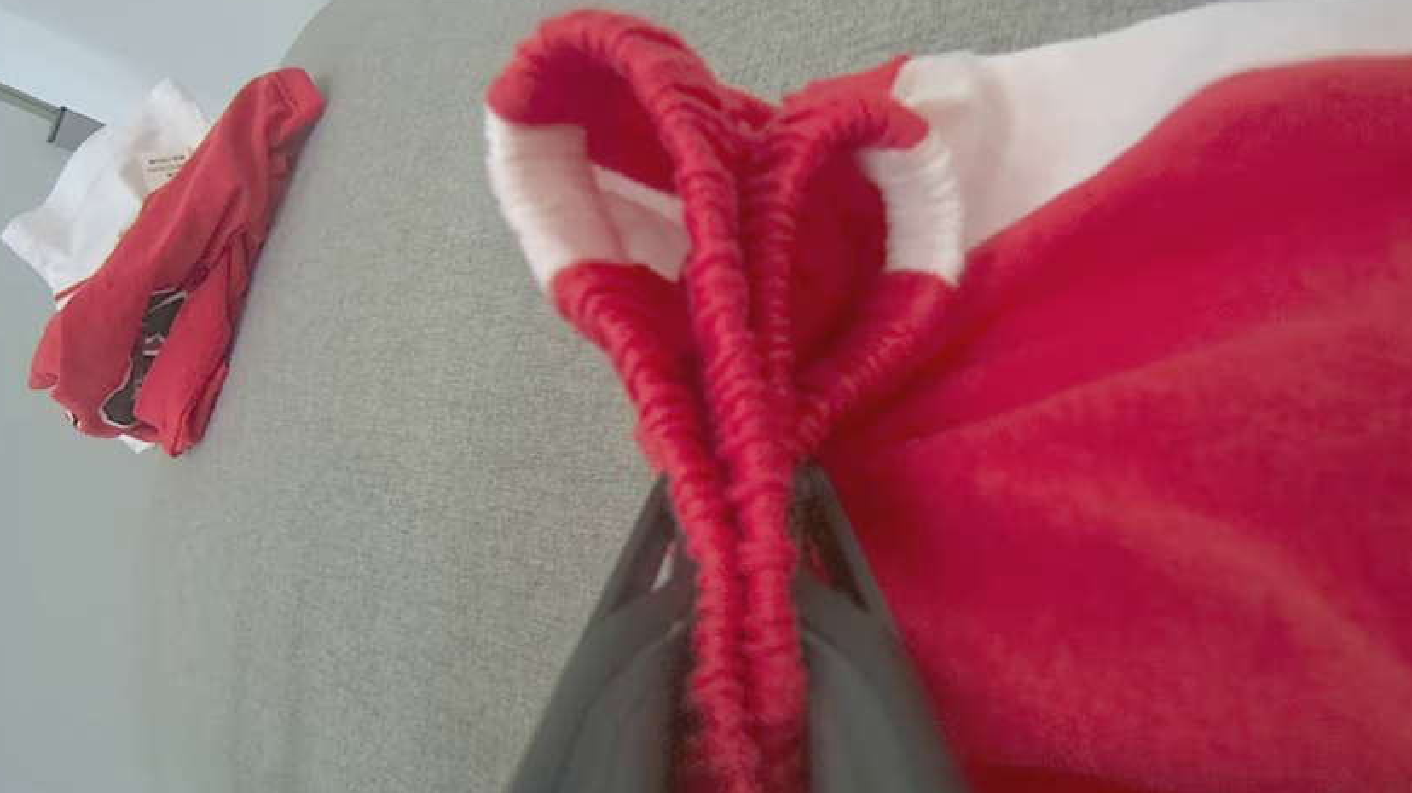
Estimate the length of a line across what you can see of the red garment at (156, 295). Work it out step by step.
Actual span ≈ 18.0 cm
Edges: (103, 436), (229, 106)
Span in pixels = √((229 − 103)² + (436 − 106)²) = 353 px
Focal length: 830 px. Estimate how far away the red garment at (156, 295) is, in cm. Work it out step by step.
Distance from the camera = focal length × actual span ÷ span in pixels = 830 × 18.0 ÷ 353 = 42.3 cm
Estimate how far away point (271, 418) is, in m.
0.36
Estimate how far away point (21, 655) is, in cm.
93.5
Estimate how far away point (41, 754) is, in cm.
95.6
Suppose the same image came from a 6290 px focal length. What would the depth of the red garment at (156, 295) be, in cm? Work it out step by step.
Distance from the camera = focal length × actual span ÷ span in pixels = 6290 × 18.0 ÷ 353 = 320.7 cm
